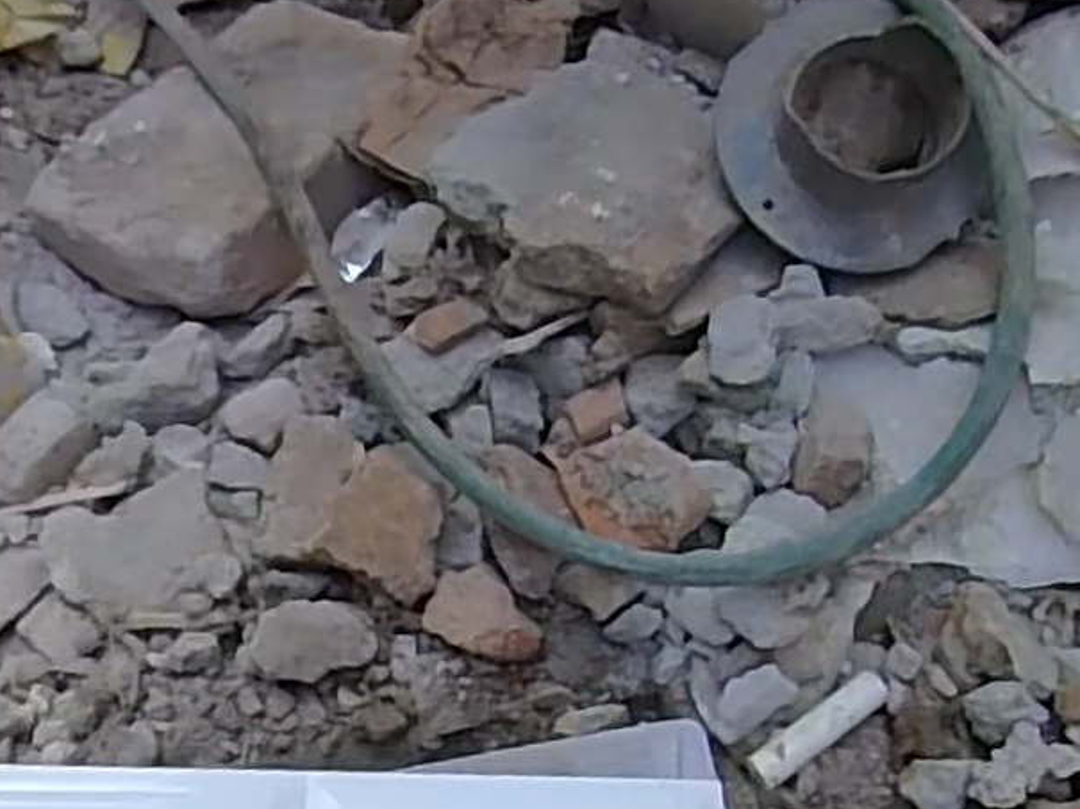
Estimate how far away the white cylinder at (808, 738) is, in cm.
71.2
